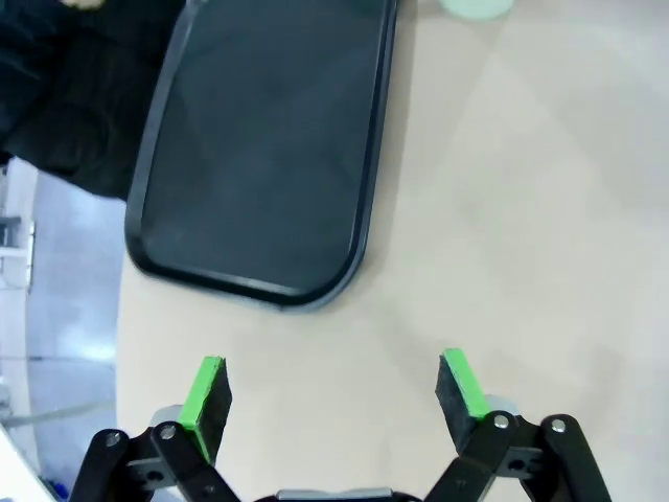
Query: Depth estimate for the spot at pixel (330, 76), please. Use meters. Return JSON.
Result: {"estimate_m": 0.276}
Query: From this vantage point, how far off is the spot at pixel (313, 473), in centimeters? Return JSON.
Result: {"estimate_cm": 26.0}
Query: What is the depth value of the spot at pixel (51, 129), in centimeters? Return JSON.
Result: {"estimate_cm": 37.4}
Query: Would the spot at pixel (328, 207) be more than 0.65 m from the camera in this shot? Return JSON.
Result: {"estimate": false}
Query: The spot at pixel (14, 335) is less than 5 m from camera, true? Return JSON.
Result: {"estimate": true}
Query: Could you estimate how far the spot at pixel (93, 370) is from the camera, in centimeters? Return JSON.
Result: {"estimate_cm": 173.6}
